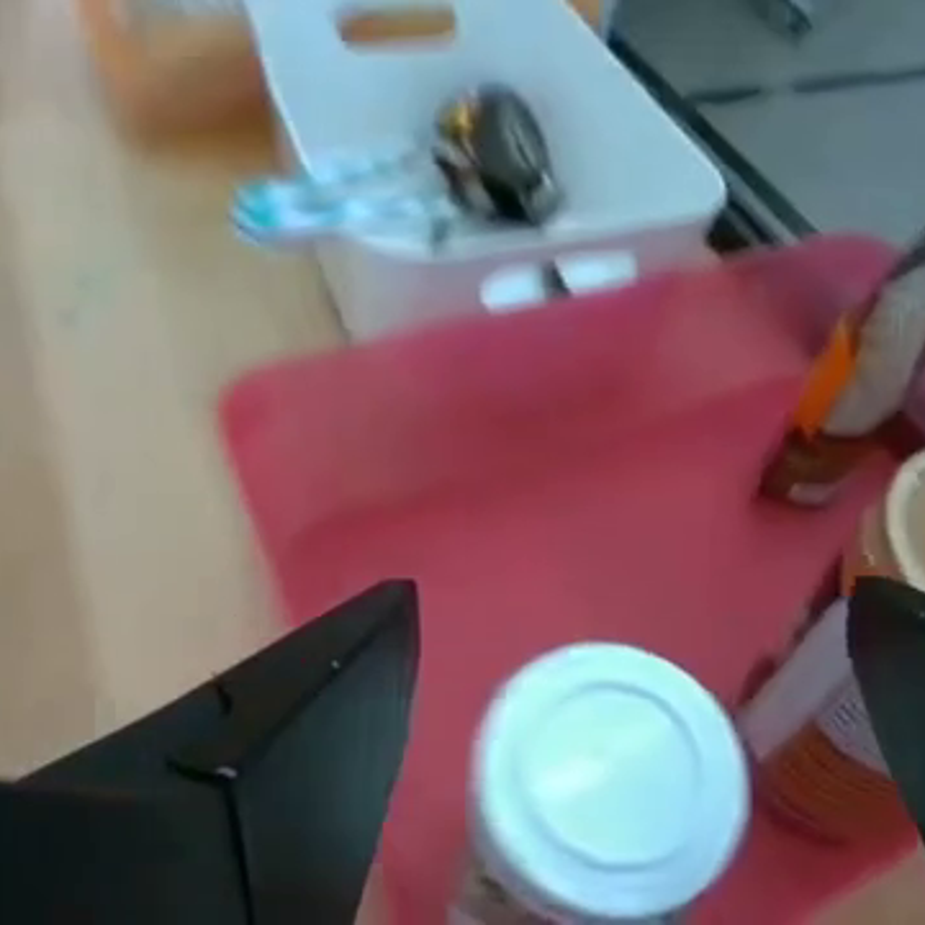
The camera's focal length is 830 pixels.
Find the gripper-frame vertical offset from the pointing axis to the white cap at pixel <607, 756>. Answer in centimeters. 3.7 centimeters down
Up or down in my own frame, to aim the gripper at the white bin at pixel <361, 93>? up
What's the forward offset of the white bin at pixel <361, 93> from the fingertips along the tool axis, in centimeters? roughly 33.7 centimeters
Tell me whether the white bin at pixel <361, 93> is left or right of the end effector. left
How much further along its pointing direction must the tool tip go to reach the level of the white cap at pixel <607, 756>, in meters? roughly 0.015 meters
